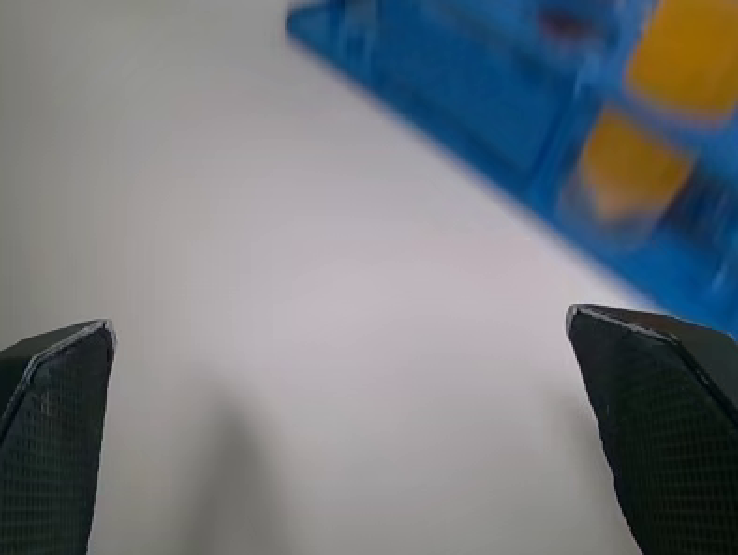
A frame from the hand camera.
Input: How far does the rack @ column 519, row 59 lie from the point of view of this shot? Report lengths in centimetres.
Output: 21.4 centimetres.
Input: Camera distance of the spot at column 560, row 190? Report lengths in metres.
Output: 0.225 metres.
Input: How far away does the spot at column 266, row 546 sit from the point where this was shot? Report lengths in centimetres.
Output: 13.8 centimetres.
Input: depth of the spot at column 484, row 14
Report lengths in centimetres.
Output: 21.9 centimetres.
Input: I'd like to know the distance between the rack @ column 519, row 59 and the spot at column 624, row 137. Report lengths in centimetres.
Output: 3.5 centimetres.
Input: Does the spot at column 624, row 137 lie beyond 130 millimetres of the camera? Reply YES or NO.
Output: YES.
